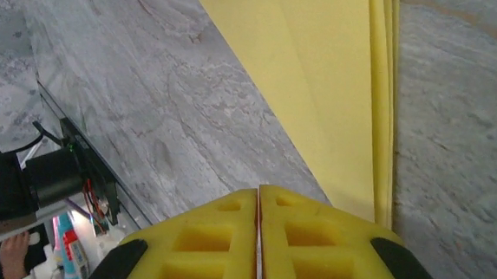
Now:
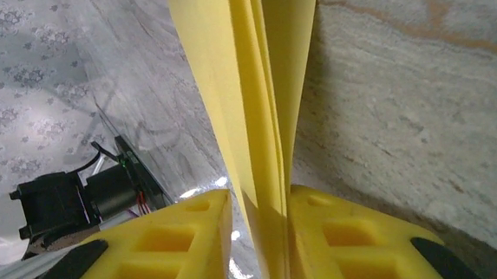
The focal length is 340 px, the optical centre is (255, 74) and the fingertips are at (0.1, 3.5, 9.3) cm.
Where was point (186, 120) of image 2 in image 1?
[178, 106]
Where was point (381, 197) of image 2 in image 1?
[424, 189]
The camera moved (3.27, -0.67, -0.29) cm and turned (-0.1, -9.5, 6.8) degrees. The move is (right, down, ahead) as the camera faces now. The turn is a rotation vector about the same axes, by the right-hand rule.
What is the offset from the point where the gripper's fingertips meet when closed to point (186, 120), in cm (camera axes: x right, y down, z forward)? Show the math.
In image 1: (178, 106)
Lens distortion: small
With the camera's turn undone = (178, 106) rotated by (0.1, 9.5, -6.8) degrees = (240, 110)
Parallax in x = 240 - 186 = 54 px
Pixels from centre = 240 - 255 = -15 px
Depth = (focal length * move right - pixels from centre * move ahead) / parallax = (340 * 3.27 - (-15) * (-0.29)) / 54 = (1111.8 - 4.35) / 54 = 1107.45 / 54 = 20.5 cm
Right of the camera = (x - centre x) * depth / focal length = (186 - 255) * 20.5 / 340 = -4.2 cm
Down from the camera = (y - centre y) * depth / focal length = (120 - 74) * 20.5 / 340 = 2.8 cm
Offset = (right, down, depth) - fingertips = (-4.2, 2.8, 20.5) - (0.1, 3.5, 9.3) = (-4.3, -0.7, 11.2) cm
Between the fingers? no
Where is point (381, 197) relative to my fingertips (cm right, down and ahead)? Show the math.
In image 1: (424, 189)
Lens distortion: small
With the camera's turn undone = (424, 189) rotated by (0.1, 9.5, -6.8) degrees = (516, 174)
Parallax in x = 516 - 381 = 135 px
Pixels from centre = 516 - 255 = 261 px
Depth = (focal length * move right - pixels from centre * move ahead) / parallax = (340 * 3.27 - 261 * (-0.29)) / 135 = (1111.8 - (-75.69)) / 135 = 1187.49 / 135 = 8.8 cm
Right of the camera = (x - centre x) * depth / focal length = (381 - 255) * 8.8 / 340 = 3.3 cm
Down from the camera = (y - centre y) * depth / focal length = (197 - 74) * 8.8 / 340 = 3.2 cm
Offset = (right, down, depth) - fingertips = (3.3, 3.2, 8.8) - (0.1, 3.5, 9.3) = (3.2, -0.3, -0.5) cm
Between the fingers? maybe
